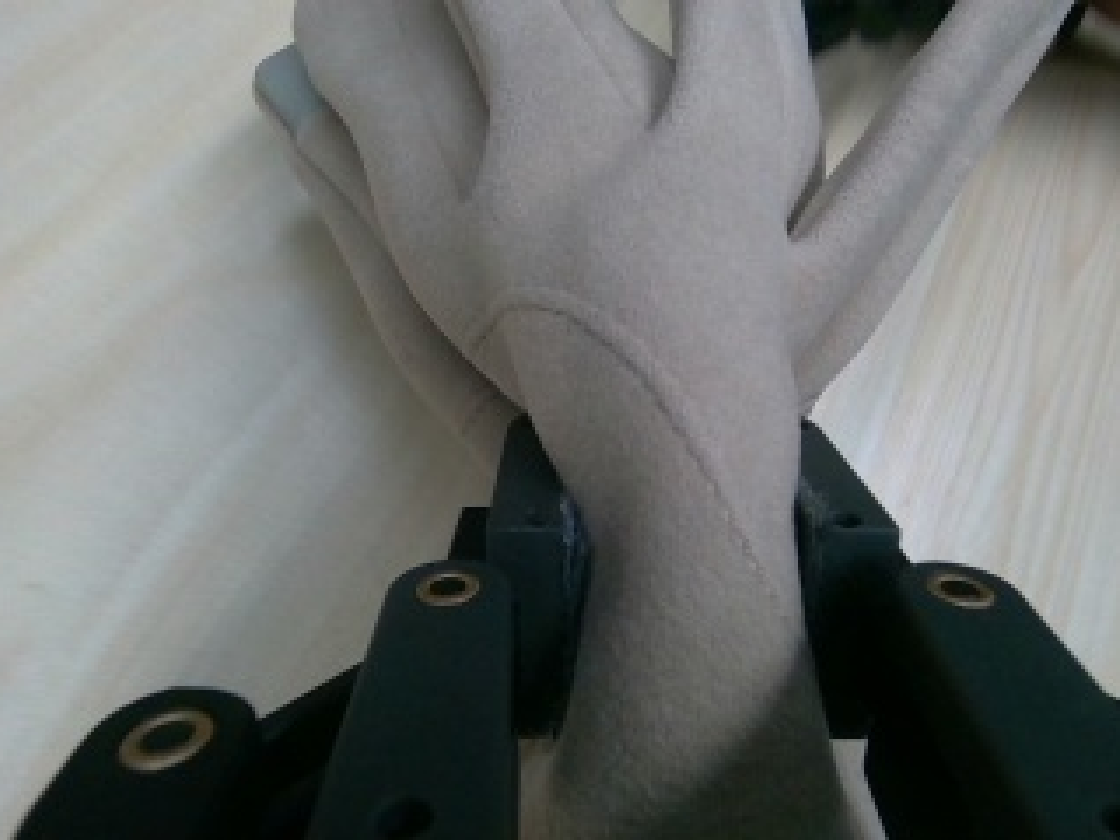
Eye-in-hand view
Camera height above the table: 0.154 m
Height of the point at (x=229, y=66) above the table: 0.000 m
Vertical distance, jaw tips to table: 0.051 m
